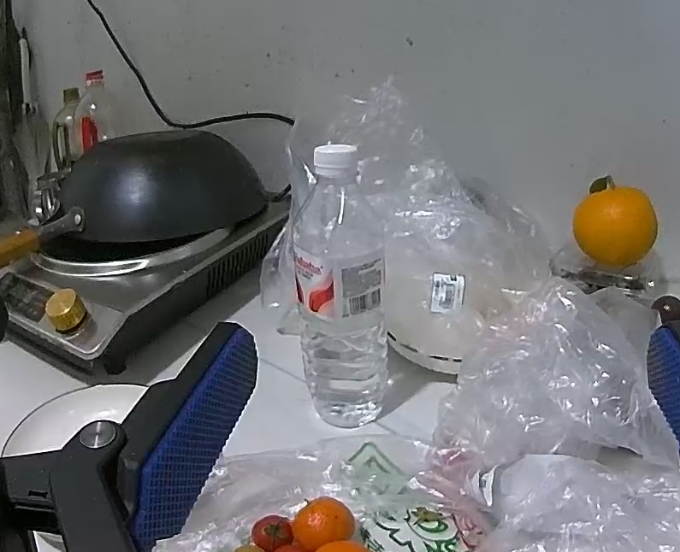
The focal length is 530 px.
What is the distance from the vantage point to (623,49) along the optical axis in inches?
19.89

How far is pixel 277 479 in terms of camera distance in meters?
0.34

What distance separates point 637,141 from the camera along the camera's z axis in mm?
541

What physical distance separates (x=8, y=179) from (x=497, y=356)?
121.8 centimetres

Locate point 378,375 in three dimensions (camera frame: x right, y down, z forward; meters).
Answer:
(0.029, 0.081, 0.422)

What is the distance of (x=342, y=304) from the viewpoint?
38.2 cm

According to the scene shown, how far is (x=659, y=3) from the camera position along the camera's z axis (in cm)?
46.2

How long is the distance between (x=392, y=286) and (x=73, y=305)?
30.3 centimetres

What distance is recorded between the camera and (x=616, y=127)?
0.55m

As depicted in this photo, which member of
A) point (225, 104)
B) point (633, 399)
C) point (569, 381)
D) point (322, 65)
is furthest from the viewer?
point (225, 104)

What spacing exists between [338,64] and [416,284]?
0.37 meters

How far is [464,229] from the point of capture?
1.479 ft

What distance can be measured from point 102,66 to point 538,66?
825mm

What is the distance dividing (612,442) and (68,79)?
3.813 ft

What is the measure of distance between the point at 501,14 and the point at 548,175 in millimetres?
213

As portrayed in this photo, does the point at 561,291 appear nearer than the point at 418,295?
Yes

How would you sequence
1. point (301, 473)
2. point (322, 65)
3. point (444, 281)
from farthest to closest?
point (322, 65), point (444, 281), point (301, 473)

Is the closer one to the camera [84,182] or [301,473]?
[301,473]

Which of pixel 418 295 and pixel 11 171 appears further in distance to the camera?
pixel 11 171

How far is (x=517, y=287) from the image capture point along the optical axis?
442 millimetres

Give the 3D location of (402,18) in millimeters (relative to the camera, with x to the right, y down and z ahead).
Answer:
(73, -331, 620)

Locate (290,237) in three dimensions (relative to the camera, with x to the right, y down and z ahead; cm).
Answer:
(-4.9, -3.6, 51.8)

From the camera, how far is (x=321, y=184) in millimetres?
378
